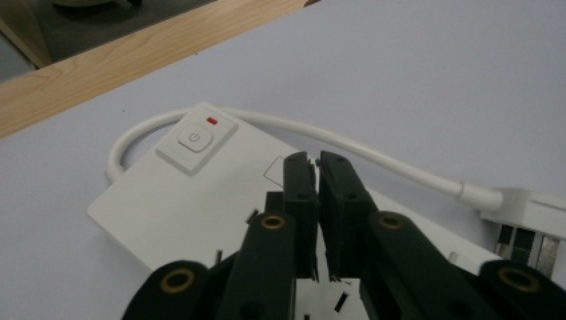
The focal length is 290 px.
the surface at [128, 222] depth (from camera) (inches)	5
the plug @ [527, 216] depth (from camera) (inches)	5
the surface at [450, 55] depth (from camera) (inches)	9
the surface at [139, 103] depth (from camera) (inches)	8
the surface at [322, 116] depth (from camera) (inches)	8
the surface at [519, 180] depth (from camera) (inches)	6
